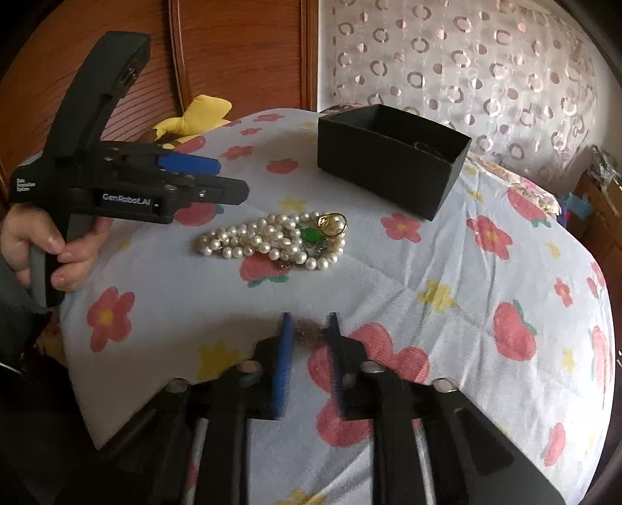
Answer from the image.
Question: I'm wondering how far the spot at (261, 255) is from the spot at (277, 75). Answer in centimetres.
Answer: 112.3cm or so.

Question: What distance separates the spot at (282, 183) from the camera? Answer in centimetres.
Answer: 21.8cm or so.

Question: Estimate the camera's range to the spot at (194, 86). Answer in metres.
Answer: That's 0.597m.

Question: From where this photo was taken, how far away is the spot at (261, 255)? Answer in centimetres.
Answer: 16.2cm.

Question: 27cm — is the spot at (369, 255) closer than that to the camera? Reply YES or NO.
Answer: YES

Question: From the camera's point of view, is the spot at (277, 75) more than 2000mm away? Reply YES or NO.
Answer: NO

